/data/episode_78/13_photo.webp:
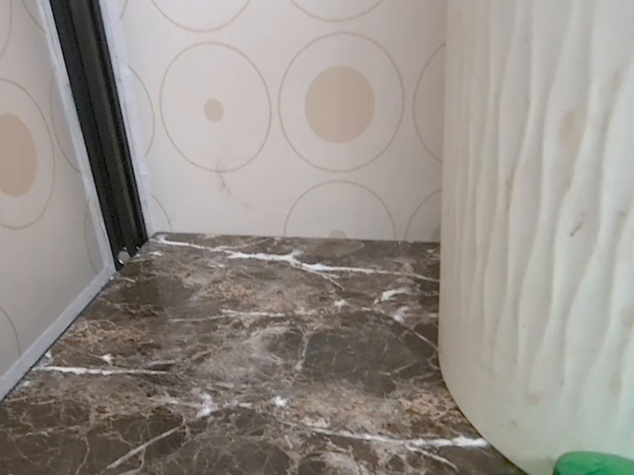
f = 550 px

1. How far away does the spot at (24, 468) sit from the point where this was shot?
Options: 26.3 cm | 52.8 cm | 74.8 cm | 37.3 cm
26.3 cm
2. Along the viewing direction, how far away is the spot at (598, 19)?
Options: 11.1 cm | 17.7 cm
17.7 cm
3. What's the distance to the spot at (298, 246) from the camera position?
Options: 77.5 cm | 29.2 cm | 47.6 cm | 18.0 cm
47.6 cm
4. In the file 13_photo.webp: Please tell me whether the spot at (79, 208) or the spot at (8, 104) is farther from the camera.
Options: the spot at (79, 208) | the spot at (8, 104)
the spot at (79, 208)
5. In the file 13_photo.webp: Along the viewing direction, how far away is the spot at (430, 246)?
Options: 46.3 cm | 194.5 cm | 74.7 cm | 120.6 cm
46.3 cm
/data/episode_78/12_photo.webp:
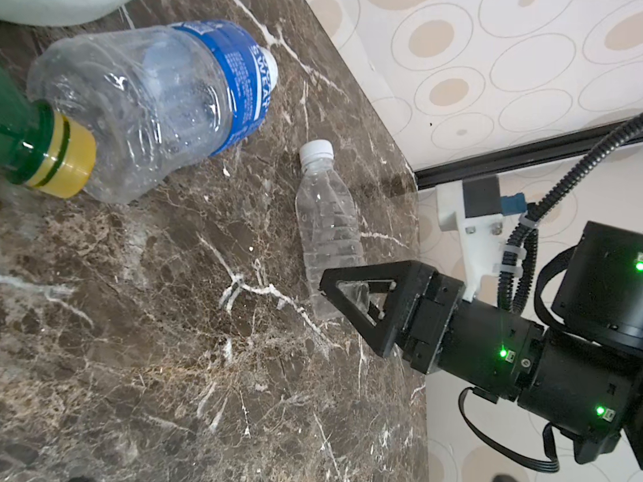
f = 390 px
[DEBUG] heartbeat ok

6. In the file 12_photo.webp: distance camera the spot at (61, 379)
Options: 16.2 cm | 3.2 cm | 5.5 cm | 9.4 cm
16.2 cm
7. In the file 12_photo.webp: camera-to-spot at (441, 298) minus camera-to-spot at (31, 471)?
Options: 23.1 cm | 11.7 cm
11.7 cm
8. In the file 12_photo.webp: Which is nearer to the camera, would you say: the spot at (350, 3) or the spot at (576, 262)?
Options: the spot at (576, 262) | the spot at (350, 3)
the spot at (576, 262)
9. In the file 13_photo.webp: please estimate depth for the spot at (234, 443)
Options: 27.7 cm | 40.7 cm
27.7 cm
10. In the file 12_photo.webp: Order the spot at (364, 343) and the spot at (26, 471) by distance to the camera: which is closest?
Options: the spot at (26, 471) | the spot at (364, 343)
the spot at (26, 471)
